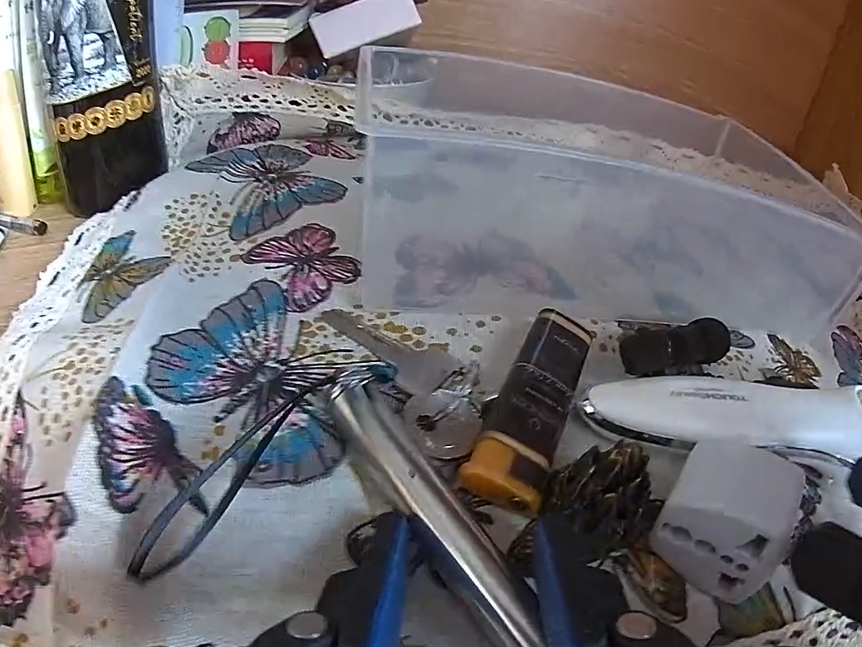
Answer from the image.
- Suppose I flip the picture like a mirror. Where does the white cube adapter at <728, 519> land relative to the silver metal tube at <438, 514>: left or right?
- left
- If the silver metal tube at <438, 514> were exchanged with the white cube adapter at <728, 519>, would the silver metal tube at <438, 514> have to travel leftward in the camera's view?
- no
